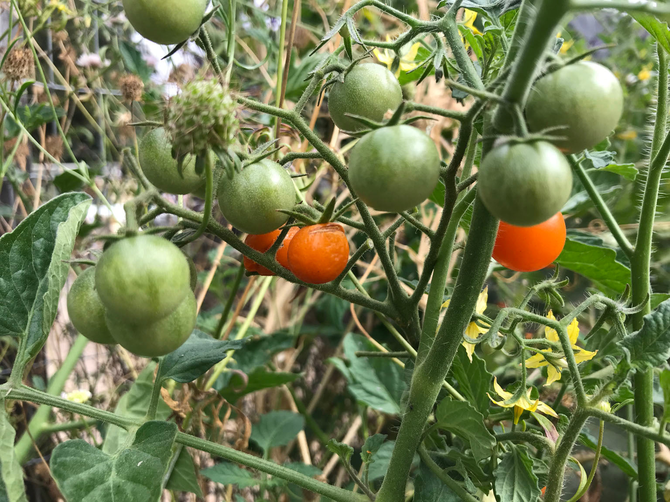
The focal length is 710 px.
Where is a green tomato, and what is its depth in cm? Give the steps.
Position in the image: (576, 105)
Endpoints: (527, 118), (622, 93)
Size in the image = √((622 − 527)² + (118 − 93)²) = 98 px
Physical size ≈ 2.5 cm
Distance from the camera = focal length × physical size / size in the image = 710 × 2.5 / 98 = 18.1 cm
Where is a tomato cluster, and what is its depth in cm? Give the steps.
Position in the image: (136, 297)
Endpoints: (67, 309), (189, 288)
Size in the image = √((189 − 67)² + (309 − 288)²) = 124 px
Physical size ≈ 3.6 cm
Distance from the camera = focal length × physical size / size in the image = 710 × 3.6 / 124 = 20.6 cm
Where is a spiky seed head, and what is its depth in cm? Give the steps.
Position in the image: (202, 118)
Endpoints: (176, 151), (226, 88)
Size in the image = √((226 − 176)² + (151 − 88)²) = 80 px
Physical size ≈ 2.3 cm
Distance from the camera = focal length × physical size / size in the image = 710 × 2.3 / 80 = 20.4 cm
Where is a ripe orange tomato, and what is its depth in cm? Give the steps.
Position in the image: (530, 244)
Endpoints: (493, 256), (565, 233)
Size in the image = √((565 − 493)² + (256 − 233)²) = 76 px
Physical size ≈ 2.7 cm
Distance from the camera = focal length × physical size / size in the image = 710 × 2.7 / 76 = 25.2 cm
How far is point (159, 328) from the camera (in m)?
0.214
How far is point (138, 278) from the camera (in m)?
0.200
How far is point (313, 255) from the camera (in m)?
0.240
